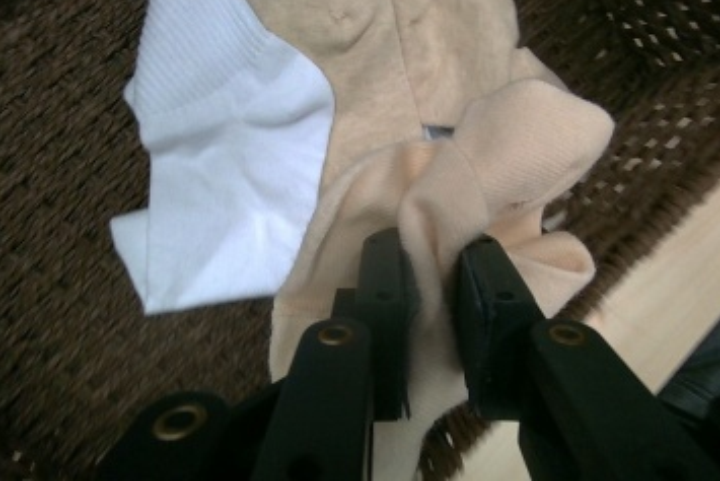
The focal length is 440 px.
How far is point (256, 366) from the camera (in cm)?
22.7
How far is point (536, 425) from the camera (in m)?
0.073
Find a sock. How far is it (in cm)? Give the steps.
Pixel: (228, 94)
Endpoints: (146, 149), (322, 167)
Size in the image = sqrt((322 - 146)**2 + (167 - 149)**2) = 177 px
Physical size ~ 7.9 cm
Depth = focal length * physical size / size in the image = 440 * 7.9 / 177 = 19.6 cm
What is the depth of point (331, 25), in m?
0.196
